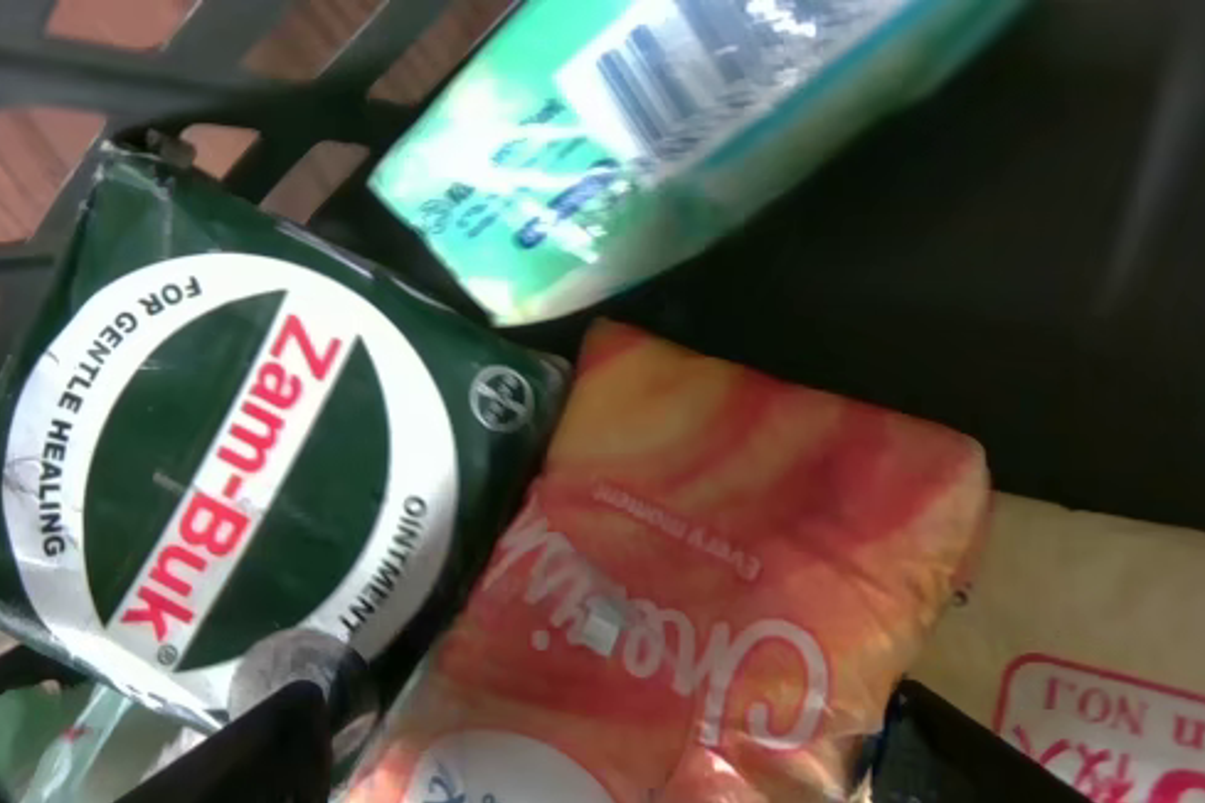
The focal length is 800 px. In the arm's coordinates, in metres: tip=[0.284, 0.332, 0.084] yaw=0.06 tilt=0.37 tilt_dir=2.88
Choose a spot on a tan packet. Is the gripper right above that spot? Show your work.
Tan packet: pixel (1179, 666)
Going straight down, the gripper lands at: (583, 727)
Gap right in the image ≈ 0.066 m
Gap up in the image ≈ 0.007 m
Image right, in the arm's axes = (cos(yaw), sin(yaw)) = (cos(0.06), sin(0.06)) = (0.998, 0.060)
Image up, in the arm's axes = (-sin(yaw), cos(yaw)) = (-0.060, 0.998)
Move = gap right × image right + gap up × image up = 0.066 × (0.998, 0.060) + 0.007 × (-0.060, 0.998) = (0.065, 0.011) m
Goal = tip + move = (0.284, 0.332) + (0.065, 0.011) = (0.349, 0.343) m
Distance to move = √(0.065² + 0.011²) = 0.066 m
Lined up (within 0.02 m)? 0.066 ≥ 0.02, so no
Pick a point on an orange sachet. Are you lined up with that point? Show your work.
Orange sachet: pixel (735, 614)
Going straight down, the gripper lands at: (583, 727)
Gap right in the image ≈ 0.016 m
Gap up in the image ≈ 0.019 m
Image right, in the arm's axes = (cos(yaw), sin(yaw)) = (cos(0.06), sin(0.06)) = (0.998, 0.060)
Image up, in the arm's axes = (-sin(yaw), cos(yaw)) = (-0.060, 0.998)
Move = gap right × image right + gap up × image up = 0.016 × (0.998, 0.060) + 0.019 × (-0.060, 0.998) = (0.015, 0.020) m
Goal = tip + move = (0.284, 0.332) + (0.015, 0.020) = (0.299, 0.352) m
Distance to move = √(0.015² + 0.020²) = 0.025 m
Lined up (within 0.02 m)? 0.025 ≥ 0.02, so no
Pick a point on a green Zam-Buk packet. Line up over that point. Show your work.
Green Zam-Buk packet: pixel (220, 469)
Going straight down, the gripper lands at: (583, 727)
Gap right in the image ≈ -0.046 m
Gap up in the image ≈ 0.028 m
Image right, in the arm's axes = (cos(yaw), sin(yaw)) = (cos(0.06), sin(0.06)) = (0.998, 0.060)
Image up, in the arm's axes = (-sin(yaw), cos(yaw)) = (-0.060, 0.998)
Move = gap right × image right + gap up × image up = -0.046 × (0.998, 0.060) + 0.028 × (-0.060, 0.998) = (-0.048, 0.025) m
Goal = tip + move = (0.284, 0.332) + (-0.048, 0.025) = (0.236, 0.357) m
Distance to move = √((-0.048)² + 0.025²) = 0.054 m
Already lined up (within 0.02 m)? 0.054 ≥ 0.02, so no
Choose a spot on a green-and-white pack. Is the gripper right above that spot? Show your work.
Green-and-white pack: pixel (659, 124)
Going straight down, the gripper lands at: (583, 727)
Gap right in the image ≈ 0.002 m
Gap up in the image ≈ 0.067 m
Image right, in the arm's axes = (cos(yaw), sin(yaw)) = (cos(0.06), sin(0.06)) = (0.998, 0.060)
Image up, in the arm's axes = (-sin(yaw), cos(yaw)) = (-0.060, 0.998)
Move = gap right × image right + gap up × image up = 0.002 × (0.998, 0.060) + 0.067 × (-0.060, 0.998) = (-0.002, 0.067) m
Goal = tip + move = (0.284, 0.332) + (-0.002, 0.067) = (0.282, 0.399) m
Distance to move = √((-0.002)² + 0.067²) = 0.067 m
Lined up (within 0.02 m)? 0.067 ≥ 0.02, so no
